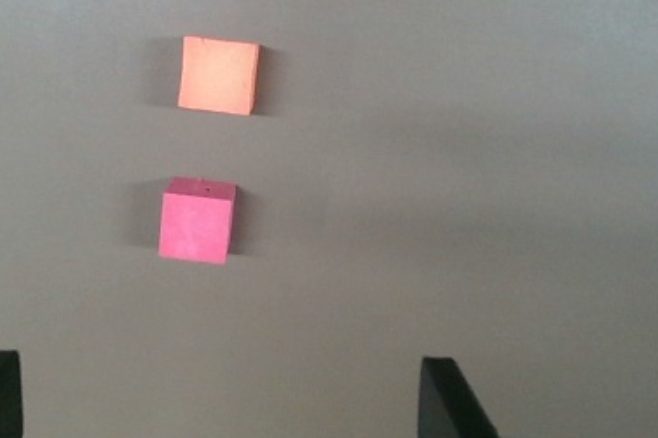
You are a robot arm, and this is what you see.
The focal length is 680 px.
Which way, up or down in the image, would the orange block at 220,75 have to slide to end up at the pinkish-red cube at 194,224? down
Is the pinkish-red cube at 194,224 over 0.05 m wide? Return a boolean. true
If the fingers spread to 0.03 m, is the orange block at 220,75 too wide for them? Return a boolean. true
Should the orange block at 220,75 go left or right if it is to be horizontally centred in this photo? right
